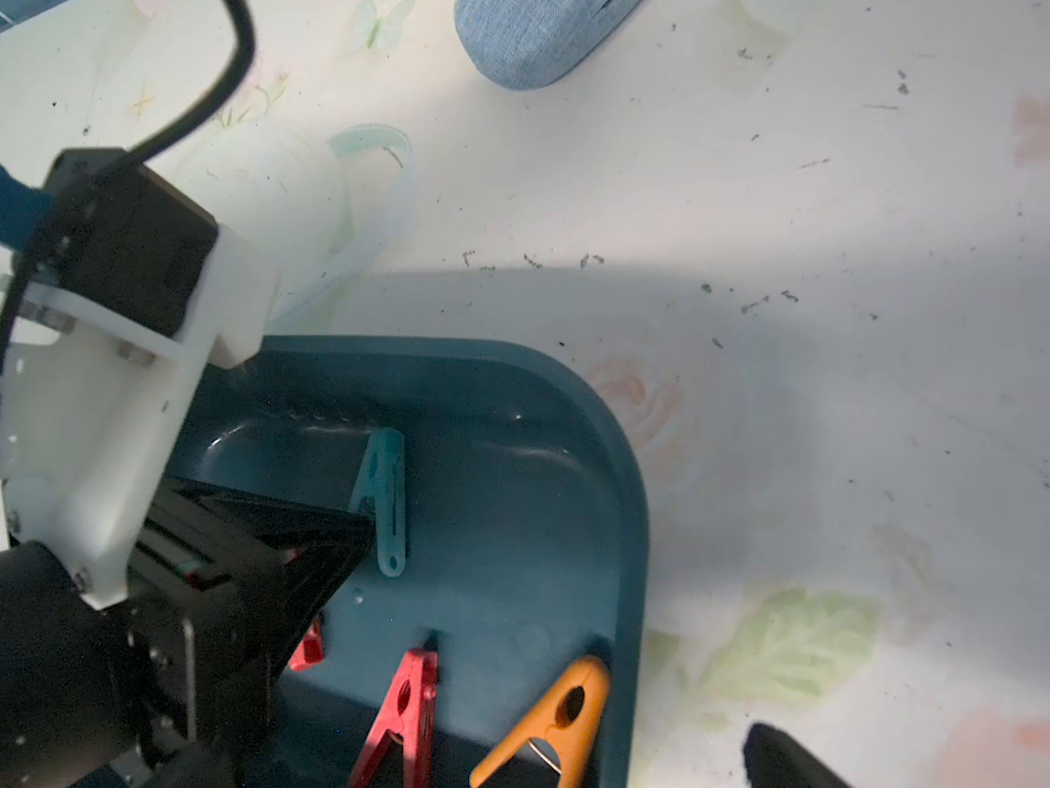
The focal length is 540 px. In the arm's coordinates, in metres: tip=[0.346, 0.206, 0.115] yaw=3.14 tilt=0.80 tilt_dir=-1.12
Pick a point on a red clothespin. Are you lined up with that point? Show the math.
Red clothespin: pixel (405, 726)
Where the gripper would land if it went straight down: (588, 683)
Error right in the image ≈ -0.068 m
Error up in the image ≈ -0.018 m
Image right, in the arm's axes = (cos(yaw), sin(yaw)) = (cos(3.14), sin(3.14)) = (-1.000, 0.002)
Image up, in the arm's axes = (-sin(yaw), cos(yaw)) = (-0.002, -1.000)
Move = error right × image right + error up × image up = -0.068 × (-1.000, 0.002) + (-0.018) × (-0.002, -1.000) = (0.068, 0.018) m
Target = tip + move = (0.346, 0.206) + (0.068, 0.018) = (0.414, 0.224) m
Length of the move = √(0.068² + 0.018²) = 0.070 m
Lined up (within 0.02 m)? 0.070 ≥ 0.02, so no
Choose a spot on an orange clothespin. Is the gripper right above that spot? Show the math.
Orange clothespin: pixel (559, 716)
Where the gripper would land if it went straight down: (588, 683)
Error right in the image ≈ -0.010 m
Error up in the image ≈ -0.010 m
Image right, in the arm's axes = (cos(yaw), sin(yaw)) = (cos(3.14), sin(3.14)) = (-1.000, 0.002)
Image up, in the arm's axes = (-sin(yaw), cos(yaw)) = (-0.002, -1.000)
Move = error right × image right + error up × image up = -0.010 × (-1.000, 0.002) + (-0.010) × (-0.002, -1.000) = (0.010, 0.010) m
Target = tip + move = (0.346, 0.206) + (0.010, 0.010) = (0.356, 0.216) m
Length of the move = √(0.010² + 0.010²) = 0.014 m
Lined up (within 0.02 m)? 0.014 < 0.02, so yes
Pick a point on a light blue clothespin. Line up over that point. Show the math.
Light blue clothespin: pixel (385, 503)
Where the gripper would land if it went straight down: (588, 683)
Error right in the image ≈ -0.080 m
Error up in the image ≈ 0.060 m
Image right, in the arm's axes = (cos(yaw), sin(yaw)) = (cos(3.14), sin(3.14)) = (-1.000, 0.002)
Image up, in the arm's axes = (-sin(yaw), cos(yaw)) = (-0.002, -1.000)
Move = error right × image right + error up × image up = -0.080 × (-1.000, 0.002) + 0.060 × (-0.002, -1.000) = (0.080, -0.060) m
Target = tip + move = (0.346, 0.206) + (0.080, -0.060) = (0.426, 0.146) m
Length of the move = √(0.080² + (-0.060)²) = 0.100 m
Lined up to begin with (within 0.02 m)? 0.100 ≥ 0.02, so no
